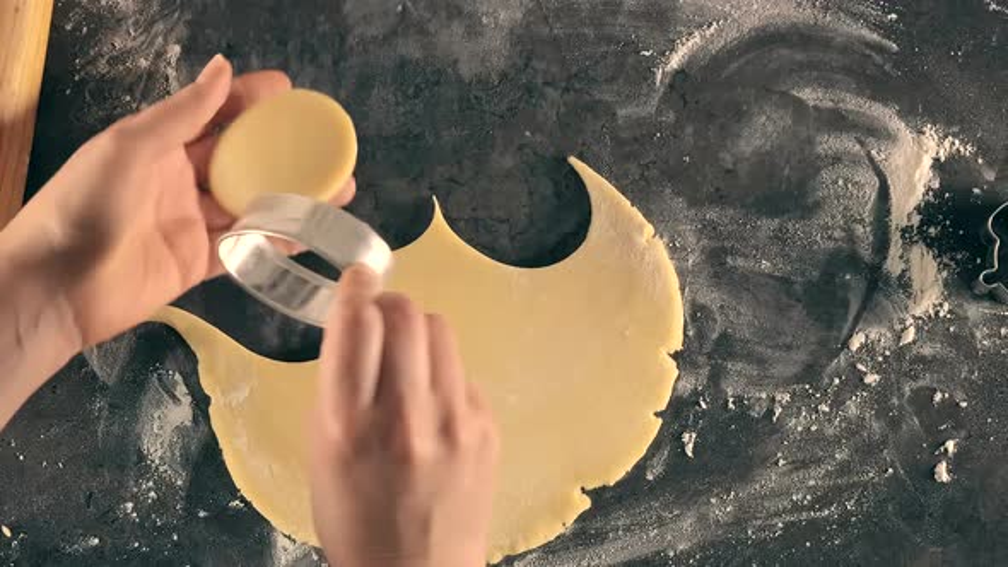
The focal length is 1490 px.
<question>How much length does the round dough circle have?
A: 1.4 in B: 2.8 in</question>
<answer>B</answer>
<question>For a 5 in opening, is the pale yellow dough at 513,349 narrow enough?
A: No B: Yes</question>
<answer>A</answer>
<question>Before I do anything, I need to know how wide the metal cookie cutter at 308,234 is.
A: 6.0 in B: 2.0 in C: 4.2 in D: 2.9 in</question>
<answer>D</answer>
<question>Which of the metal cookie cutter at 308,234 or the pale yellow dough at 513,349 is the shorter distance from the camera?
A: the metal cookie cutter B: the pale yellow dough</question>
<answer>A</answer>
